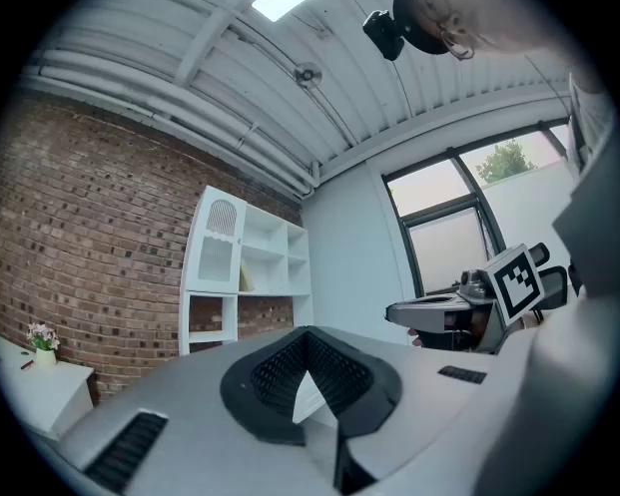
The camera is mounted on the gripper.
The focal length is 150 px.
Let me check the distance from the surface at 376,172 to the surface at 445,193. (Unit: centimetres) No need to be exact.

I'd say 82 centimetres.

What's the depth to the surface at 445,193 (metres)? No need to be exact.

Estimated at 1.27 metres.

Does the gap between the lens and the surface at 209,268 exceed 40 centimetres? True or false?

True

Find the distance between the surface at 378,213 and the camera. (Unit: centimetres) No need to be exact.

It's 144 centimetres away.

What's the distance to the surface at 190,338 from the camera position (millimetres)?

Somewhere near 610 millimetres.

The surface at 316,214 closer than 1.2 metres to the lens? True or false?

False

